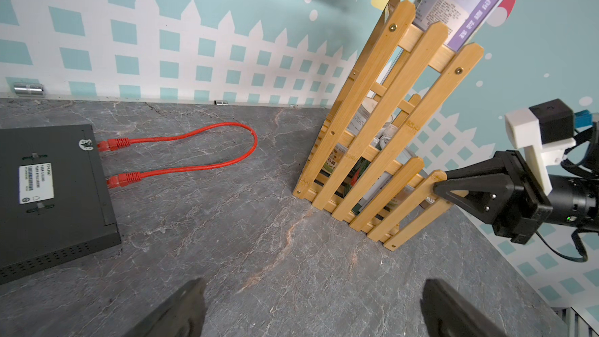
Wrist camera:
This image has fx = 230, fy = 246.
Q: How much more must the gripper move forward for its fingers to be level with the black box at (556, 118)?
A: 152 millimeters
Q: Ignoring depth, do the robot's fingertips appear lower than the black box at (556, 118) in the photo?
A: yes
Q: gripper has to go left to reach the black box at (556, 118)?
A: no
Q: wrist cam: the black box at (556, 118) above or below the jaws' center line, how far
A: 28 millimeters up
